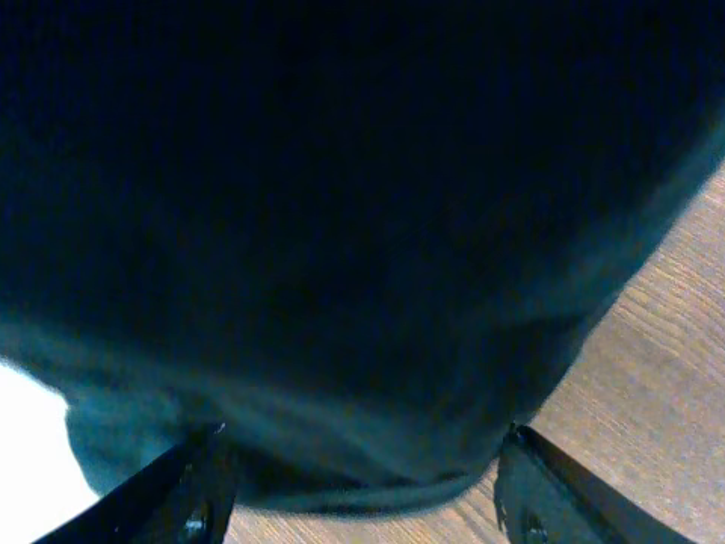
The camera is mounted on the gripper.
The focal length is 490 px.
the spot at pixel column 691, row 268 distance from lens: 12 inches.
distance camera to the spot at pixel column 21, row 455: 13 inches.
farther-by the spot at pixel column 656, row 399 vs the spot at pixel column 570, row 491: 9 inches.
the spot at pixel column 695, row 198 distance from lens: 13 inches.
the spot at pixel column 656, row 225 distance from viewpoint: 13 inches.
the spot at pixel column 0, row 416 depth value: 14 inches.
